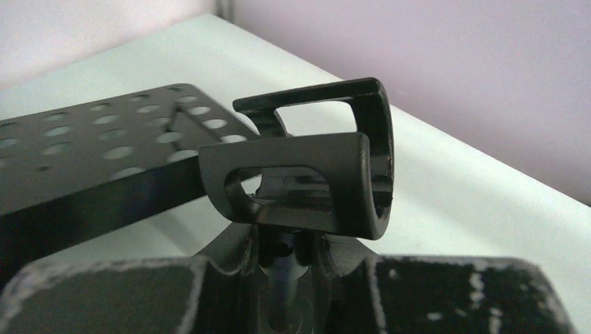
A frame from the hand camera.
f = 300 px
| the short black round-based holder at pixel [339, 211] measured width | 2.6 in |
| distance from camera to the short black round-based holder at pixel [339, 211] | 3.1 in |
